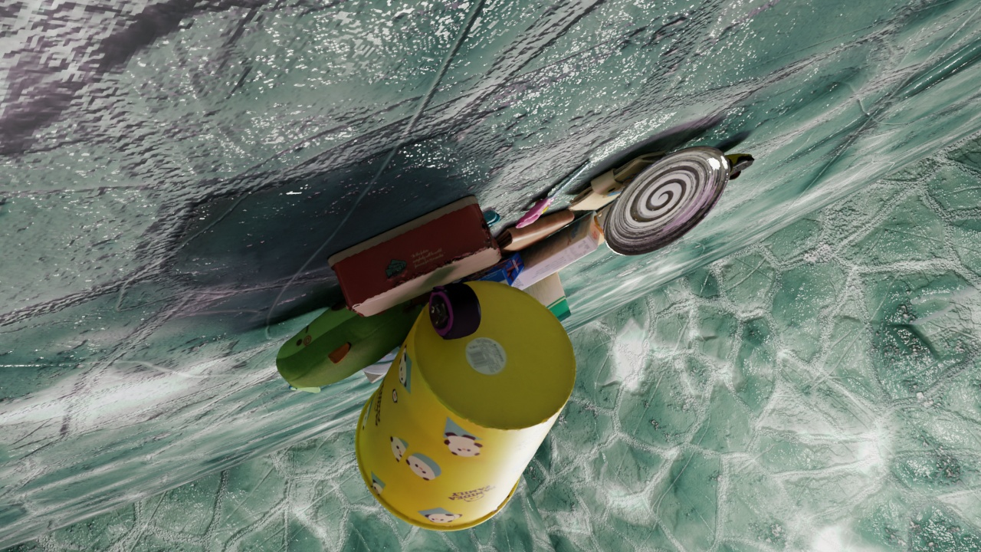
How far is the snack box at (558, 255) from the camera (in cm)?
102.5
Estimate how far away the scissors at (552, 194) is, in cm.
81.4
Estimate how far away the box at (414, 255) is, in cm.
74.6
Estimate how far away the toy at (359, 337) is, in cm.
86.9
